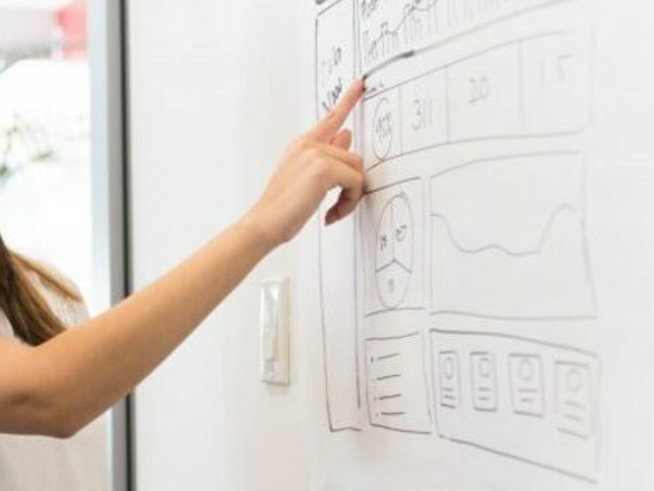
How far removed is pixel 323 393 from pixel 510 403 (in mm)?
342

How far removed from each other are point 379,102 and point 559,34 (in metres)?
0.28

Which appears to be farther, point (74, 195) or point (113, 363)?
point (74, 195)

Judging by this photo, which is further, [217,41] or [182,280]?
[217,41]

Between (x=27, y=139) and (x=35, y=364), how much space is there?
1537mm

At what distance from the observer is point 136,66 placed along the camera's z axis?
1928mm

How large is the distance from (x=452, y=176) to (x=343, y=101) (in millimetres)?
186

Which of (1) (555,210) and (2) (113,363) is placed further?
(2) (113,363)

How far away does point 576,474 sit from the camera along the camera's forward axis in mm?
922

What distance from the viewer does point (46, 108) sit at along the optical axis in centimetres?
265

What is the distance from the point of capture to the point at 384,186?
119 cm

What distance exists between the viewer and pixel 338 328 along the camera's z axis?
1.29 metres

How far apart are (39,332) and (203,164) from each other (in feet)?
0.99

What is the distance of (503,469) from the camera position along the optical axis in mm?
1017

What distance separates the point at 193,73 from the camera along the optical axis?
171 cm

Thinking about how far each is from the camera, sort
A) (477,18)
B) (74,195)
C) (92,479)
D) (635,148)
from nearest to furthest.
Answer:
(635,148) → (477,18) → (92,479) → (74,195)

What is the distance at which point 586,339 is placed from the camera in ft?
2.99

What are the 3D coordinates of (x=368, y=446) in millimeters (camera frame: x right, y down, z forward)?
(34, 165, 1233)

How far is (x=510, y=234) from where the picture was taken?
100 centimetres

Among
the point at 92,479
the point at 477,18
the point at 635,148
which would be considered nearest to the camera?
the point at 635,148

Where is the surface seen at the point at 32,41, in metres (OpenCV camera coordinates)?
(-0.51, -0.36, 2.62)

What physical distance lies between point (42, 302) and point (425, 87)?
572 millimetres

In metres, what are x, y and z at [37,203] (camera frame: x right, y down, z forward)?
(-0.50, -0.07, 2.59)
